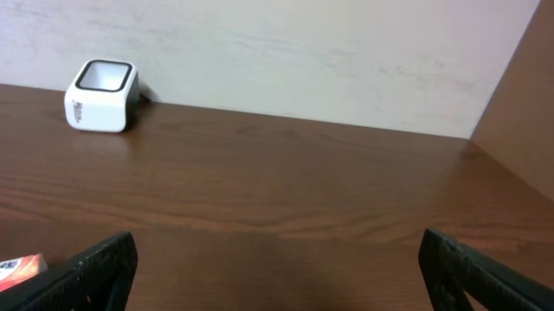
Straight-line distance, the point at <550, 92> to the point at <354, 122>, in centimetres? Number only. 33.9
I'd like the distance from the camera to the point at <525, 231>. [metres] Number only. 0.392
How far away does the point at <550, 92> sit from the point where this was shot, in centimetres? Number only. 49.1
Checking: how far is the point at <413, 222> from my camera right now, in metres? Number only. 0.373
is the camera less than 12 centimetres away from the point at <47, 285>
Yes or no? Yes.
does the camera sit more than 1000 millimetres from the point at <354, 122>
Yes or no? No.
